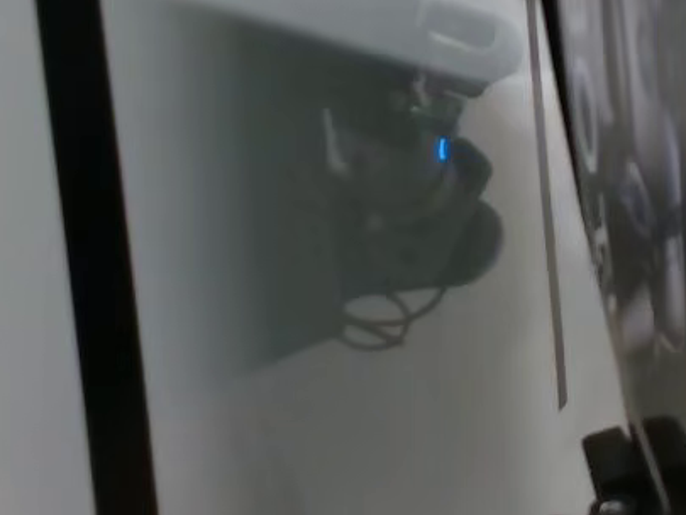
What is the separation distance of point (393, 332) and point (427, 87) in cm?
8.2

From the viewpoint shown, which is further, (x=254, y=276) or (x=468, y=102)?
(x=468, y=102)

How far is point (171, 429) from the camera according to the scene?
0.190 metres

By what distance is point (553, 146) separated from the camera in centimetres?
46.0

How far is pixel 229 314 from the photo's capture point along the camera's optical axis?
0.210m

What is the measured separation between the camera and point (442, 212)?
328 millimetres

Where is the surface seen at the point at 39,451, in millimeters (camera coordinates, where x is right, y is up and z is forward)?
(-46, -30, 160)

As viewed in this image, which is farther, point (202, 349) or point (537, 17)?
point (537, 17)

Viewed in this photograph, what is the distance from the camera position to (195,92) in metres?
0.202

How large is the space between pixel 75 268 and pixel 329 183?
9.7cm

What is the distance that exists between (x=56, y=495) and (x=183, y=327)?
0.140 feet

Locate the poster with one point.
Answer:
(658,177)

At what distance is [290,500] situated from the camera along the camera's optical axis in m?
0.229

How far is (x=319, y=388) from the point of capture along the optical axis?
24.5cm

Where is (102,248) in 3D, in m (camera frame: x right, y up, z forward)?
(-0.040, 0.002, 0.174)

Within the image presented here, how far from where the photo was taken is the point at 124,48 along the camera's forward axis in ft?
0.598

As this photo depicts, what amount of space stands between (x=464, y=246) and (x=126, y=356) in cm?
18.8

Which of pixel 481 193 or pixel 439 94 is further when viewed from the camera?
pixel 481 193
